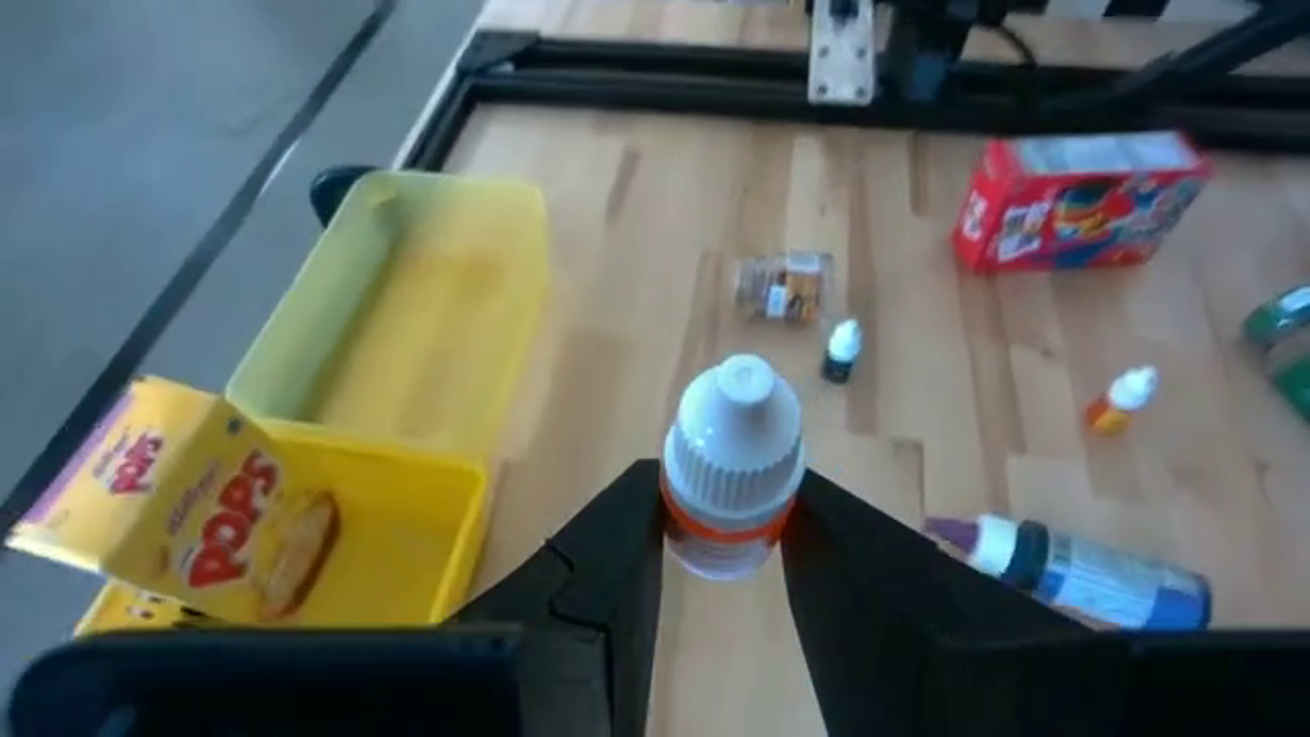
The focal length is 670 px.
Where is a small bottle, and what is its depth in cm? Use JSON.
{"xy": [1134, 592], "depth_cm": 29.3}
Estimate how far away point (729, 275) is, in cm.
44.7
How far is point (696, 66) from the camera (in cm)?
55.9
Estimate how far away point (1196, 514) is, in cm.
34.3
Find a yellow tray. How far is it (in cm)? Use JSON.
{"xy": [383, 359], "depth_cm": 41.8}
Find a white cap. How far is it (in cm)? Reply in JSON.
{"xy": [1134, 385], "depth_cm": 34.2}
